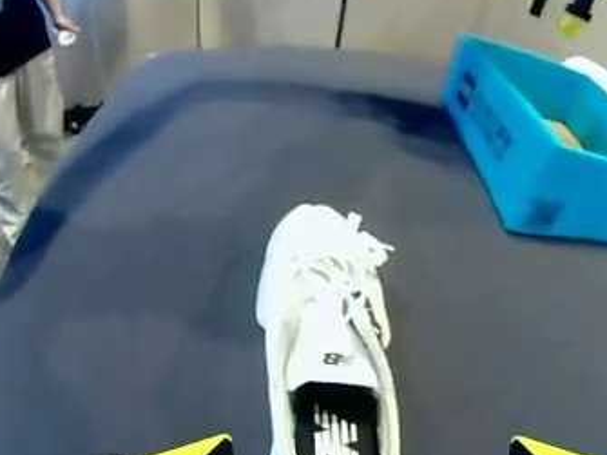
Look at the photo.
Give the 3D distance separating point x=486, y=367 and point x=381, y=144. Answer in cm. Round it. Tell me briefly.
Roughly 35 centimetres.
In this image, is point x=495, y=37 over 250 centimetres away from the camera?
no
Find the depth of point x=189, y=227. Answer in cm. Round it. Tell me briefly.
42 centimetres, roughly.
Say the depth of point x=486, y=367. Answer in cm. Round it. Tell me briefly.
The depth is 30 centimetres.
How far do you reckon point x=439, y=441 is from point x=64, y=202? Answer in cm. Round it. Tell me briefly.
Estimated: 53 centimetres.
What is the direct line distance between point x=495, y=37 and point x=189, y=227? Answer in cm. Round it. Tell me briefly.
I'd say 175 centimetres.
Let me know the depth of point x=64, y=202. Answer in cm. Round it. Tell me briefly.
Somewhere near 46 centimetres.
